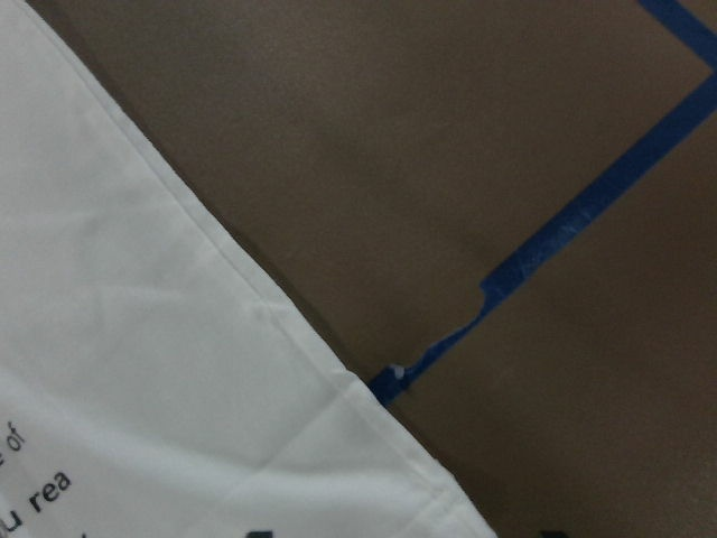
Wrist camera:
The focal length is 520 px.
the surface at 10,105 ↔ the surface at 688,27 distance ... 10.3 in
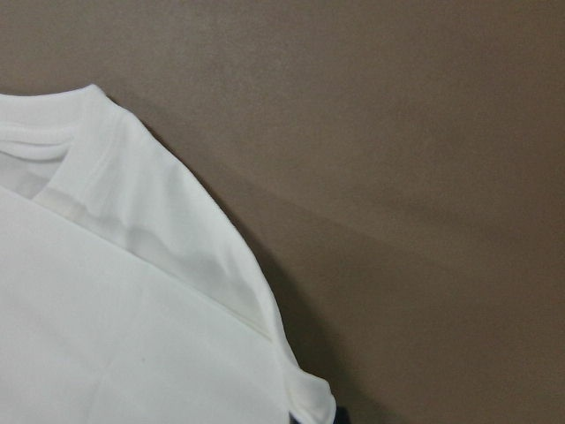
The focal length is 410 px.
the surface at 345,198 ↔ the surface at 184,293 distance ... 3.5 in
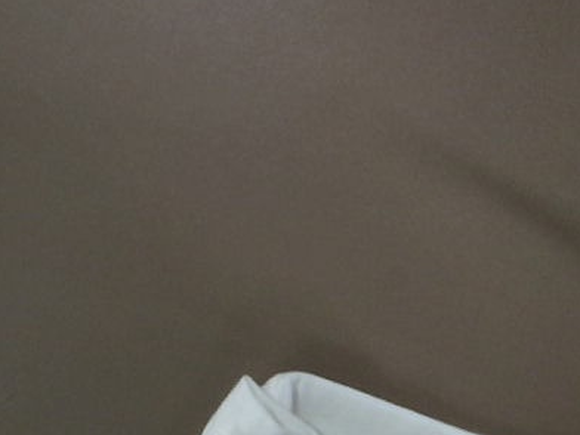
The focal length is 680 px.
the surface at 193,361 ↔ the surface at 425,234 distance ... 3.5 in
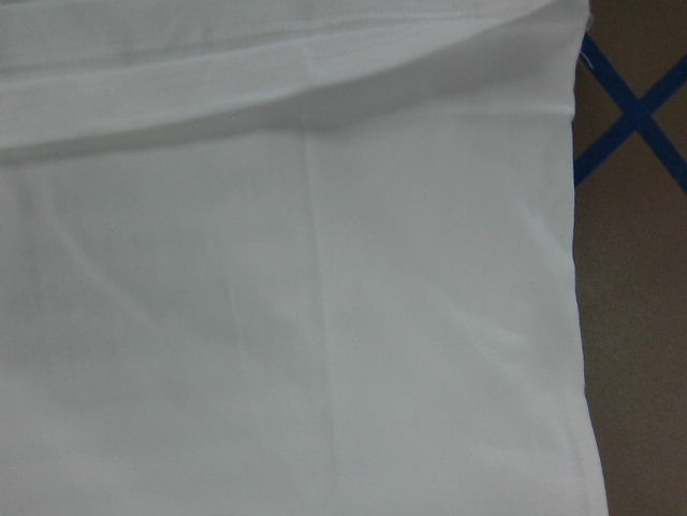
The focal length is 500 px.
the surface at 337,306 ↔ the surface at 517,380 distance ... 3.9 in
